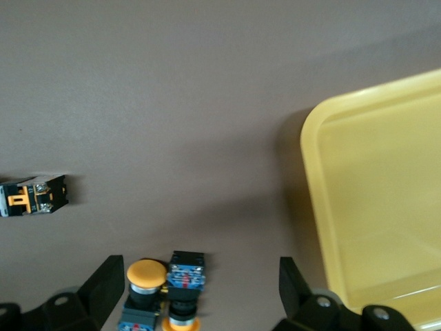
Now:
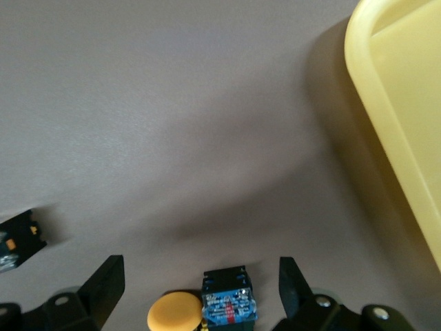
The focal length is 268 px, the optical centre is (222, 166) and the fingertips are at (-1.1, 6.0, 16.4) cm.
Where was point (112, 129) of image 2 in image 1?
[138, 136]
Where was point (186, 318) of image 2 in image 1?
[155, 277]
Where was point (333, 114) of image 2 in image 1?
[289, 166]
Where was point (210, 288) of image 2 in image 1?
[176, 261]
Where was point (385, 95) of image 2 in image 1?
[321, 170]
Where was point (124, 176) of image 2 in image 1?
[137, 170]
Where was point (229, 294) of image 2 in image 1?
[188, 267]
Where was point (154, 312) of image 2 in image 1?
[133, 269]
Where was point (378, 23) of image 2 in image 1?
[328, 118]
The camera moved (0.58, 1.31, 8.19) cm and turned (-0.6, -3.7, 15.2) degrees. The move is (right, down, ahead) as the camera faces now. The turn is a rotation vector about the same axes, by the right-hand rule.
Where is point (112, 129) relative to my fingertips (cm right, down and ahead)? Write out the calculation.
Same point in image 1: (138, 136)
Lens distortion: small
Without the rotation = (138, 136) rotated by (0.6, 3.7, -15.2) degrees = (151, 154)
Shift in x = 151 - 112 = 39 px
Pixels from centre = 151 - 222 = -71 px
Depth = (focal length * move right - pixels from centre * move ahead) / shift = (268 * 0.58 - (-71) * 8.19) / 39 = (155.44 - (-581.49)) / 39 = 736.93 / 39 = 18.9 cm
Right of the camera = (x - centre x) * depth / focal length = (112 - 222) * 18.9 / 268 = -7.8 cm
Down from the camera = (y - centre y) * depth / focal length = (129 - 166) * 18.9 / 268 = -2.6 cm
From the fingertips = (right, down, depth) - fingertips = (-7.8, -2.6, 18.9) - (-1.1, 6.0, 16.4) = (-6.7, -8.6, 2.5) cm
Between the fingers? no
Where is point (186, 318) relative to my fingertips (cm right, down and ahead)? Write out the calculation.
Same point in image 1: (155, 277)
Lens distortion: small
Without the rotation = (155, 277) rotated by (0.6, 3.7, -15.2) degrees = (204, 284)
Shift in y = 284 - 318 = -34 px
Pixels from centre = 284 - 166 = 118 px
Depth = (focal length * move down - pixels from centre * move ahead) / shift = (268 * 1.31 - 118 * 8.19) / (-34) = (351.08 - 966.42) / (-34) = -615.34 / (-34) = 18.1 cm
Right of the camera ~ -2.5 cm
Down from the camera ~ 10.4 cm
From the fingertips = (right, down, depth) - fingertips = (-2.5, 10.4, 18.1) - (-1.1, 6.0, 16.4) = (-1.4, 4.4, 1.7) cm
Between the fingers? no
